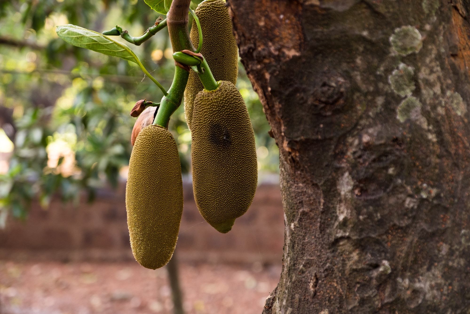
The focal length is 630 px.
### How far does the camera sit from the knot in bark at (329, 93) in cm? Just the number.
77.1

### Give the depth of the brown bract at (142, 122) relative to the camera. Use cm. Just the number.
102.5

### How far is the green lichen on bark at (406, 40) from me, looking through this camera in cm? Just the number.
77.7

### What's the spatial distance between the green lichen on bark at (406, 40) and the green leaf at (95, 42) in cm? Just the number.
47.5

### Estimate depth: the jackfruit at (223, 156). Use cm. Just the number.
94.5

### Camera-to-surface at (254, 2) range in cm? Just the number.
77.5

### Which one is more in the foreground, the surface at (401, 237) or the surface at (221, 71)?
surface at (401, 237)

